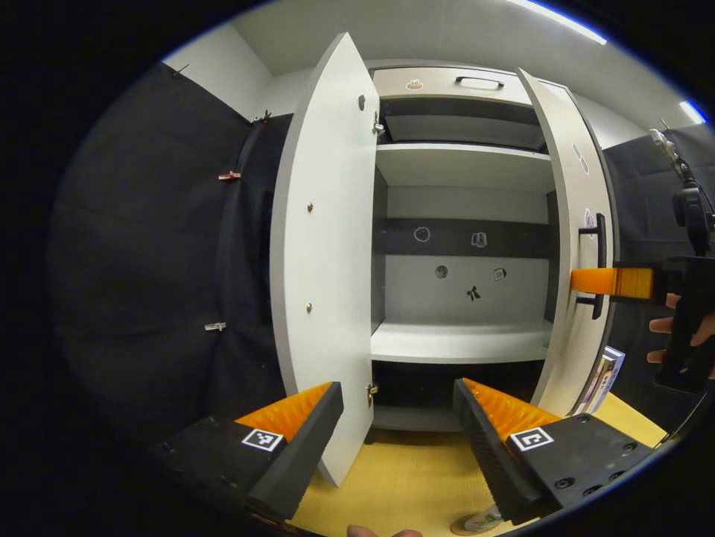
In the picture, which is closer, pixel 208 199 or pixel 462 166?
pixel 462 166

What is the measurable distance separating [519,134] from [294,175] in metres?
0.670

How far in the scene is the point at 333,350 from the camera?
0.252 meters

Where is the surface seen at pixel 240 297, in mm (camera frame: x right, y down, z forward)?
(-509, 135, 938)

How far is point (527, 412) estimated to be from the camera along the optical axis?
7.3cm

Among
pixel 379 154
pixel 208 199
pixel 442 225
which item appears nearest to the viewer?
pixel 379 154

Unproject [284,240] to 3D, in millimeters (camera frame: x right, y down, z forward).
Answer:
(-53, -23, 166)

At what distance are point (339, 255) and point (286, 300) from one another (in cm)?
11.9

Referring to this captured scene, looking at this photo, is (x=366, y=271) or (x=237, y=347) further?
(x=237, y=347)

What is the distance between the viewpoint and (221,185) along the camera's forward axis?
86.4 cm

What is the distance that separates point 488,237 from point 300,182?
0.589 m

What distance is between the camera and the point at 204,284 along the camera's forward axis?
0.804 m

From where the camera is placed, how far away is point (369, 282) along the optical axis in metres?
0.412

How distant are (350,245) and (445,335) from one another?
36.3 cm

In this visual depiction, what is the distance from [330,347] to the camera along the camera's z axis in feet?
0.802

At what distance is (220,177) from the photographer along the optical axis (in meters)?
0.851

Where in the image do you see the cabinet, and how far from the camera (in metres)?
(462,339), 0.472 metres

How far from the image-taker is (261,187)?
0.942 metres
